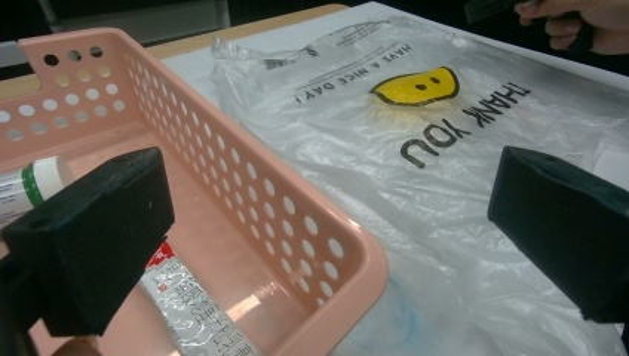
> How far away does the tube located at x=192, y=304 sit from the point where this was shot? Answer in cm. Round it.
16 cm
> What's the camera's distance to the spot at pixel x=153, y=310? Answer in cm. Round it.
17 cm
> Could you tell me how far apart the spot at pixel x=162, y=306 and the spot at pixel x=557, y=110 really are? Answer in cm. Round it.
41 cm
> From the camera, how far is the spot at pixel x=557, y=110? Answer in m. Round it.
0.35 m
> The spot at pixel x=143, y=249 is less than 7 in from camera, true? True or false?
true
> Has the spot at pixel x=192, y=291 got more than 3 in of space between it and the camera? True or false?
true
